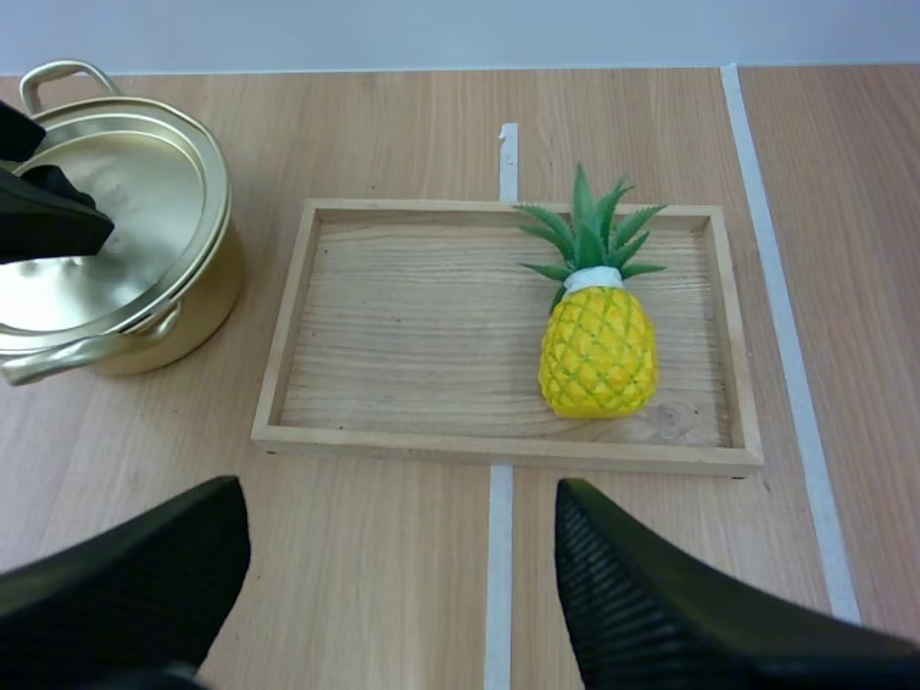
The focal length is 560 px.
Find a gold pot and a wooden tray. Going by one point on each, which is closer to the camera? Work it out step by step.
Gold pot: at (125, 309), depth ≈ 27.2 cm
Wooden tray: at (404, 355), depth ≈ 32.2 cm
Comparison: 27.2 < 32.2
Closer to the camera: gold pot
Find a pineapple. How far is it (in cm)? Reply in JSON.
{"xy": [598, 360], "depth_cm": 25.4}
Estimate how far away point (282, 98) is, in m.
0.431
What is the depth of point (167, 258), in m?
0.287
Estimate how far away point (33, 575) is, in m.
0.070
